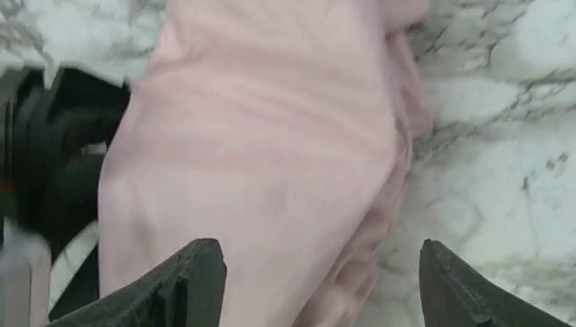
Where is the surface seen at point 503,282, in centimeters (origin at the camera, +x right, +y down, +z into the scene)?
(11.6, 6.4, 28.0)

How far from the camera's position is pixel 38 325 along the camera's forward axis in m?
0.214

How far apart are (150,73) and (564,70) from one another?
0.707 ft

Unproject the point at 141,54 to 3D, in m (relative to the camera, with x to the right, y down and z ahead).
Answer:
(-0.098, -0.074, 0.381)

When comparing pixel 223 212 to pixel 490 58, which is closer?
pixel 223 212

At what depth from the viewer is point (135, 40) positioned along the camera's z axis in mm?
384

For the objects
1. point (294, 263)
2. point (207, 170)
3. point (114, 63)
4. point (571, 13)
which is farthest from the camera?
point (114, 63)

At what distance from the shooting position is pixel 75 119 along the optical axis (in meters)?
0.255

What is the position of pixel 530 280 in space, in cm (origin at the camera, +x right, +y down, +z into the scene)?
(12.9, 6.2, 27.4)

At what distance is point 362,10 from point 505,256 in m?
0.150

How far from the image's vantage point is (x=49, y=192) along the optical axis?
0.254 m

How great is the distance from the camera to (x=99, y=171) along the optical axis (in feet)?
0.912

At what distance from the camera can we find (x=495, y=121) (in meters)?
0.288

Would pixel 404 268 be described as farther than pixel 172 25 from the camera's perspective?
Yes

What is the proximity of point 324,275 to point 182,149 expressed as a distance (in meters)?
0.090

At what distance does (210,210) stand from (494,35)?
18.0cm

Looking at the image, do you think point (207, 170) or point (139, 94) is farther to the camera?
point (139, 94)

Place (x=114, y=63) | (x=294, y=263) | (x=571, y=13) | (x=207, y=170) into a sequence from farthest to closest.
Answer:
1. (x=114, y=63)
2. (x=571, y=13)
3. (x=207, y=170)
4. (x=294, y=263)

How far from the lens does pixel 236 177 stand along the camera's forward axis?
0.821 ft

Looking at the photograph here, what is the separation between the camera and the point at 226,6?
25.3 cm

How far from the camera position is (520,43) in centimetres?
28.6

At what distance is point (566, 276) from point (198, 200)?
0.191 metres

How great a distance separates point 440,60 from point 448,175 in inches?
2.57
